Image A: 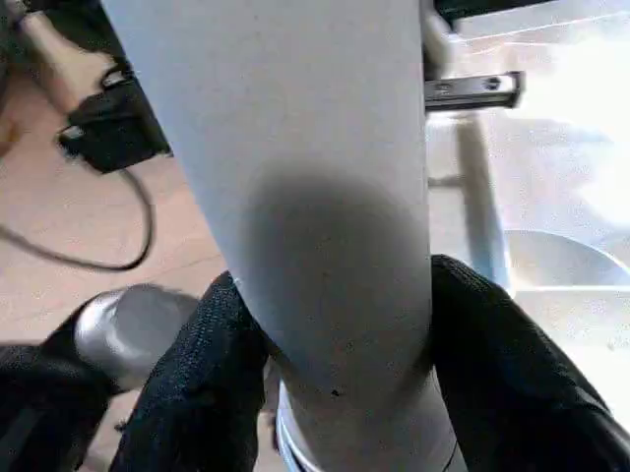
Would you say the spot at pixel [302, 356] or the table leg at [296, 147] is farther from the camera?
spot at pixel [302, 356]

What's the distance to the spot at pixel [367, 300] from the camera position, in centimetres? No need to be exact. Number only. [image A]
7

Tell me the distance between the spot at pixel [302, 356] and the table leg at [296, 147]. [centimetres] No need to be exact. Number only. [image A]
5

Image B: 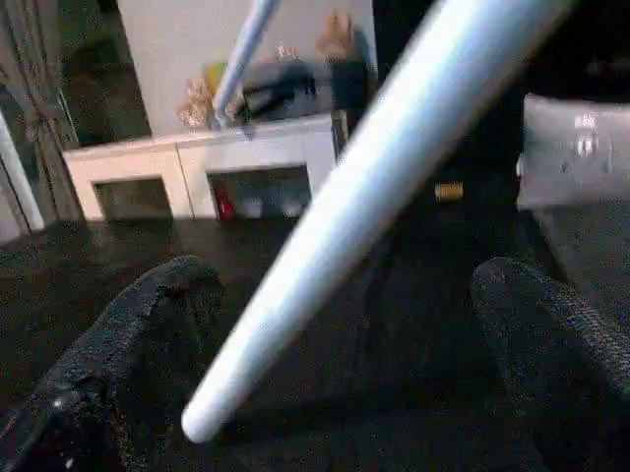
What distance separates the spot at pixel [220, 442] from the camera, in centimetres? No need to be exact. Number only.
28

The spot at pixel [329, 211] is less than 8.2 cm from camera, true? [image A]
Yes

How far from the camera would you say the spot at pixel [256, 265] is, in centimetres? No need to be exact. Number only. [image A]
7

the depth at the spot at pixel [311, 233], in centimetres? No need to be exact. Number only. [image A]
6

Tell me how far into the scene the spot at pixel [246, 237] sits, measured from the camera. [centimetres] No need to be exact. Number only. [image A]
7

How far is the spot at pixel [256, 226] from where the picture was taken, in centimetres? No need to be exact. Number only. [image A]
6

